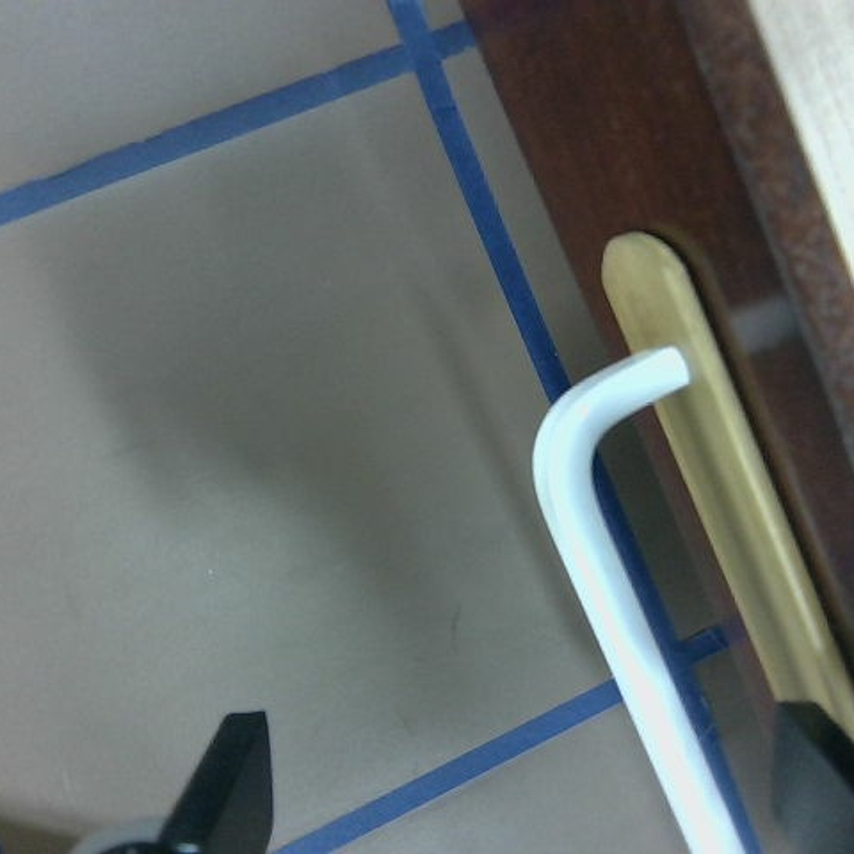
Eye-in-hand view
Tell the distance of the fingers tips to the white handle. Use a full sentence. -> The straight-line distance between the gripper tips and the white handle is 0.071 metres.
